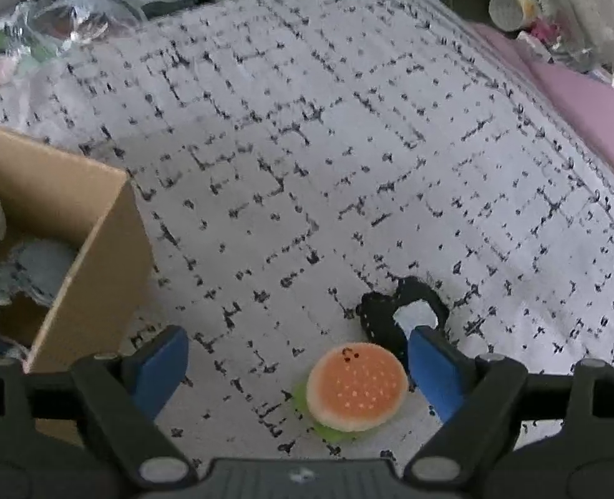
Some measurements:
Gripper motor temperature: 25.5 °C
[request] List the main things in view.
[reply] A toy burger, a black and white soft toy, a cardboard box with grey items in it, and a pale cloth with dark markings are in view.
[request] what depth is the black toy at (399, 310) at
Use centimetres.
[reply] 28.0cm
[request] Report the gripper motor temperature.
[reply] The gripper motor temperature is 25.5 °C.
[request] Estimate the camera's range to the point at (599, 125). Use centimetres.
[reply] 47.5cm
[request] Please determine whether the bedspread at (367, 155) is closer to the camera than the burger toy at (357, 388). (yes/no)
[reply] no
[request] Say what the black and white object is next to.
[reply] Next to the toy burger
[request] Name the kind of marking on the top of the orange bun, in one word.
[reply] Dots
